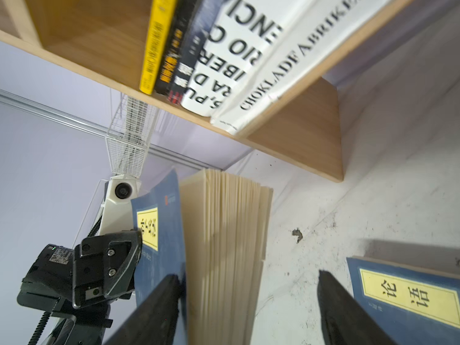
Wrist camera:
Operator: How far ahead of your fingertips is the yellow book at x=169, y=2, counting only the way the gripper faces? Don't use digits.
Robot: ten centimetres
Operator: Robot hand: nearer to the yellow label at x=431, y=301 or to the black book at x=204, y=23?
Robot: the black book
Operator: The yellow book at x=169, y=2: lateral and vertical shift needed to align the TCP? Don't use digits.
Robot: left by four centimetres, up by eleven centimetres
